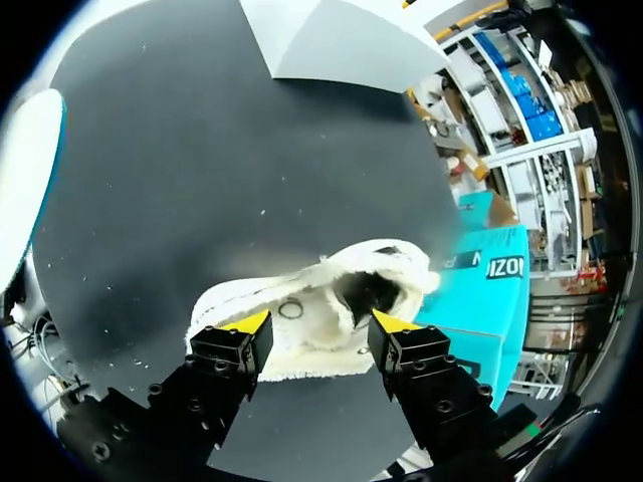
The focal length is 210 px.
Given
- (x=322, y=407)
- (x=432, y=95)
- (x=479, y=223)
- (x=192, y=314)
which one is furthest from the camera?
(x=432, y=95)

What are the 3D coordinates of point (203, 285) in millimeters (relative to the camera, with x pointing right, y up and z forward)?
(-104, -42, 162)

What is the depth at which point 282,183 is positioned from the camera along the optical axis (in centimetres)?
20.9

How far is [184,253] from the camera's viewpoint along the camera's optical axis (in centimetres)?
15.6

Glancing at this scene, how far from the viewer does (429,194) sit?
341 millimetres

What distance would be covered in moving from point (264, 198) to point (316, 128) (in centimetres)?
11.5

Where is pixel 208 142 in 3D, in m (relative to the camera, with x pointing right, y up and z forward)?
(-0.112, 0.095, 0.172)

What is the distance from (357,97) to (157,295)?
14.41 inches

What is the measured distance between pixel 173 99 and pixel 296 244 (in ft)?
0.71

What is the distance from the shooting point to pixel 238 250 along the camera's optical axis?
7.14 inches

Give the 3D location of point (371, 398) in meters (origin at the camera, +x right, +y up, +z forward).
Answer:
(0.071, -0.234, 0.239)

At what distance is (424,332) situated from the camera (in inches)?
3.10

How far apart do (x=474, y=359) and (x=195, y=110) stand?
42.5 cm

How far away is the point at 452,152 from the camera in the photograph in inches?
54.90

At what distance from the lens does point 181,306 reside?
0.15m

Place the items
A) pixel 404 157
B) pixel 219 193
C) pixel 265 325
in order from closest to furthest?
pixel 265 325 < pixel 219 193 < pixel 404 157

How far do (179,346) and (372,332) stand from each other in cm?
16.8

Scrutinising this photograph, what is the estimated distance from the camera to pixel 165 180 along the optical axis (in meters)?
0.15

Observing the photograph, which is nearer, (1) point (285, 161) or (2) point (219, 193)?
(2) point (219, 193)

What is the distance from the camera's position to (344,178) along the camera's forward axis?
0.813 ft

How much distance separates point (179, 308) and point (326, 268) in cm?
13.7

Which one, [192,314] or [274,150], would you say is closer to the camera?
[192,314]

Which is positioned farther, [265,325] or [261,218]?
[261,218]
